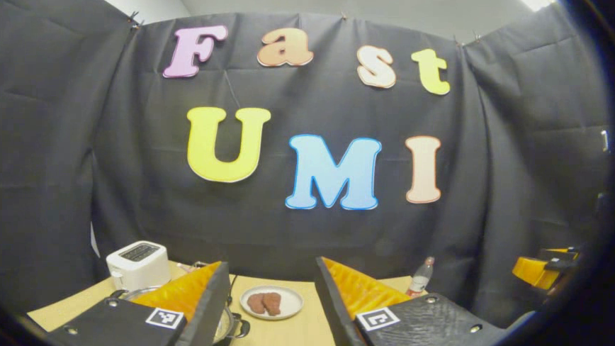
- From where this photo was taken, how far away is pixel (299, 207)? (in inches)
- Looks like 35.2 inches.
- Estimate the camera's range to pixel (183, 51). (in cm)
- 81.5 centimetres, roughly.
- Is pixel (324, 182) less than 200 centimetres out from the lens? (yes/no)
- yes
